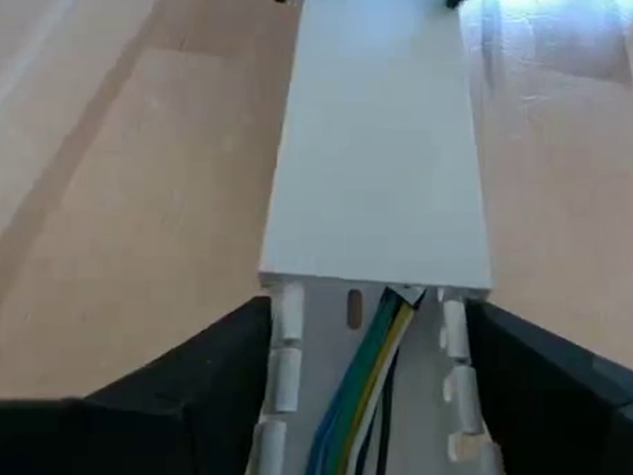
> Give me the direct distance from point column 287, row 202 to point column 25, row 29.
A. 182 millimeters
B. 337 millimeters
C. 53 millimeters
D. 98 millimeters
A
> Depth reading at point column 399, row 17?
A. 92 millimeters
B. 135 millimeters
B
> Need to know the nearer one: point column 287, row 202 or point column 123, row 183.
A. point column 287, row 202
B. point column 123, row 183
A
> I'm wondering how far point column 520, row 74 is from point column 123, row 183.
A. 67 millimeters
B. 172 millimeters
C. 108 millimeters
D. 274 millimeters
B
> Point column 25, row 29 closer than 400 millimeters to the lens?
A. No
B. Yes
B
> What's the camera's distance to point column 520, row 74?
A. 196 millimeters
B. 393 millimeters
A
> what depth is point column 621, row 441 at
A. 33 millimeters
B. 88 millimeters
C. 54 millimeters
C
> Along the viewing direction, how far away is point column 477, row 60?
A. 200 millimeters
B. 123 millimeters
A
